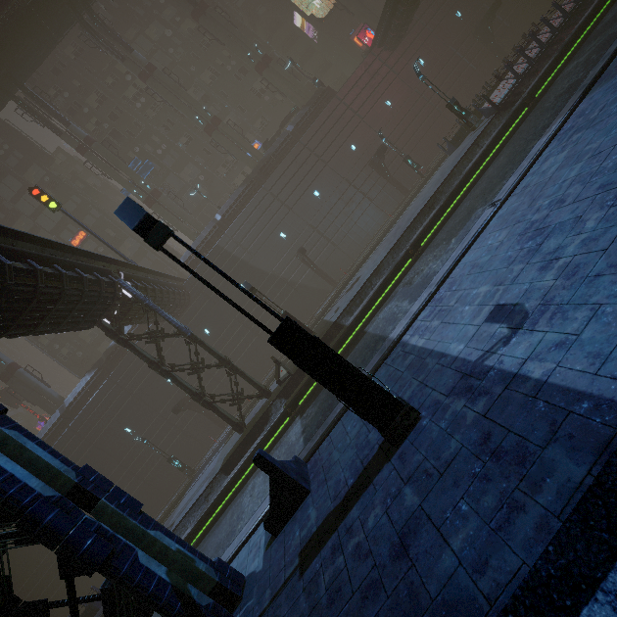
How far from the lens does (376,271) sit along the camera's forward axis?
17457 mm

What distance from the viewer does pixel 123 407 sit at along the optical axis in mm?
30465

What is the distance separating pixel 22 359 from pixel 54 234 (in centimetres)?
6169

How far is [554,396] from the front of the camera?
306cm

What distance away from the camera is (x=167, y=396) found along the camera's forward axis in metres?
31.0

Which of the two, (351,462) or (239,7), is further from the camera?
(239,7)

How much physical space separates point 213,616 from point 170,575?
0.92m

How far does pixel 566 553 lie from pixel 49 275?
16.2 metres

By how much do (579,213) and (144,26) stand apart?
188ft

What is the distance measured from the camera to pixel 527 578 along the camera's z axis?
2278mm

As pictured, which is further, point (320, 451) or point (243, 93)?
point (243, 93)

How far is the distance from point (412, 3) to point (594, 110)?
30.8 metres

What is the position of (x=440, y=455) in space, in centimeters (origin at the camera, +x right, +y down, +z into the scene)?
(161, 180, 382)

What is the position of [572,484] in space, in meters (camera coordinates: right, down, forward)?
(2.06, 1.37, 2.43)

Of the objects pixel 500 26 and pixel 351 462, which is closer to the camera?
pixel 351 462

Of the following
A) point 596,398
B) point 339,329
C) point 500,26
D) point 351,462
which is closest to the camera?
point 596,398

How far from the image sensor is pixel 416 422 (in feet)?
15.3

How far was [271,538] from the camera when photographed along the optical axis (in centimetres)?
619

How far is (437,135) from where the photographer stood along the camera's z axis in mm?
33050

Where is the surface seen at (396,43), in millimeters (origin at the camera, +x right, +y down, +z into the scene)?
(8862, -26715, 31691)

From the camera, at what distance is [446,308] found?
644cm

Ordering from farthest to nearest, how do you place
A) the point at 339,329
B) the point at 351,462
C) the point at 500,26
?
the point at 500,26 > the point at 339,329 > the point at 351,462

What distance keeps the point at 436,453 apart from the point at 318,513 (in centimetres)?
261
